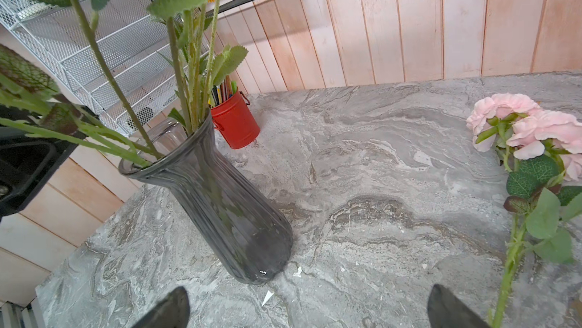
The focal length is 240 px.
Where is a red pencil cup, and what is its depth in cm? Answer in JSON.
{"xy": [233, 119], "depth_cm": 58.2}
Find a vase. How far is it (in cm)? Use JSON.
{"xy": [245, 230], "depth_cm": 28.8}
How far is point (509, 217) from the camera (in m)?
0.277
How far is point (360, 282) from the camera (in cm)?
29.0
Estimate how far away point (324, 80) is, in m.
0.678
